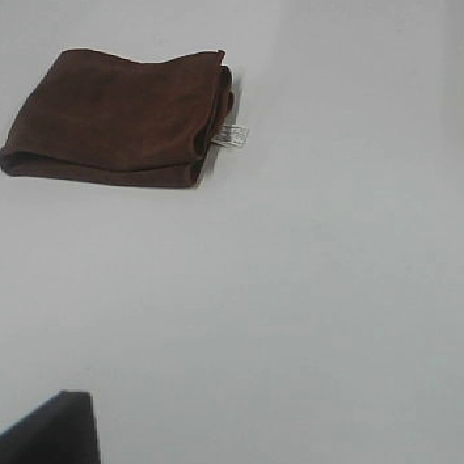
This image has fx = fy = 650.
The side-to-side move that centers the gripper on the white tag is 54 millimeters left.
Projected onto the approach axis, the distance from the fingertips to the white tag comes to 440 millimeters.
